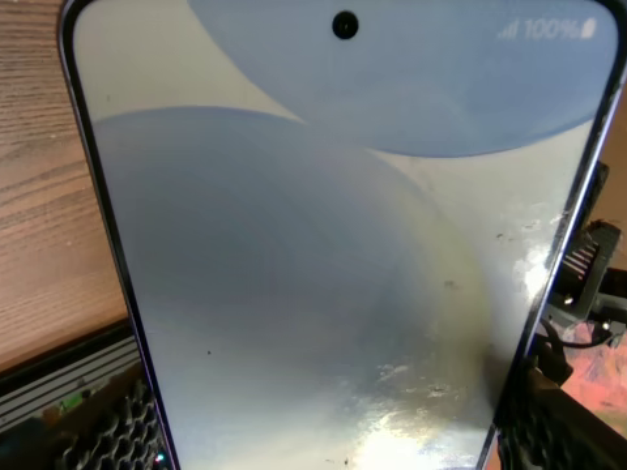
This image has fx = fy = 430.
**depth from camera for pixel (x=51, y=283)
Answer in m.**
0.279 meters.

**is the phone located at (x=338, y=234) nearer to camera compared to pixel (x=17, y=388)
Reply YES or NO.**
YES.

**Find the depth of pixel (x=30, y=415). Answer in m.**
0.323 meters.

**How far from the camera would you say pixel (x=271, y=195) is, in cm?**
6.9 centimeters.

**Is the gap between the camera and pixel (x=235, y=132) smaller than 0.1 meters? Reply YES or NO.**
YES.

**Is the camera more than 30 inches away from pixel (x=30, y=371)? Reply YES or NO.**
NO.

